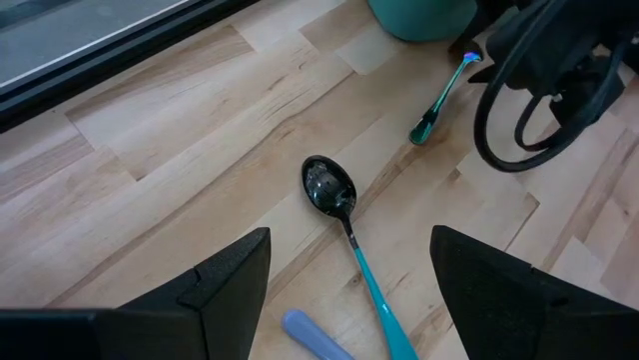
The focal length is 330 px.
Q1. How far must I translate sideways so my jaws align with the black-bowled teal spoon at pixel (473, 56) in mm? Return JSON. Positive means left.
A1. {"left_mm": -164}

Q2. The purple handle at pixel (303, 329) — how much sideways and how much up or down to line up in mm? Return JSON. Use signs: + is left and down.
A2. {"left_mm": 25, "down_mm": 131}

Q3. Camera view: the teal handle at pixel (397, 343) left or right of the gripper? Return JSON.
A3. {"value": "right"}

Q4. depth from camera for the purple handle at pixel (303, 329)
[mm] Return JSON.
A4. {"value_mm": 243}

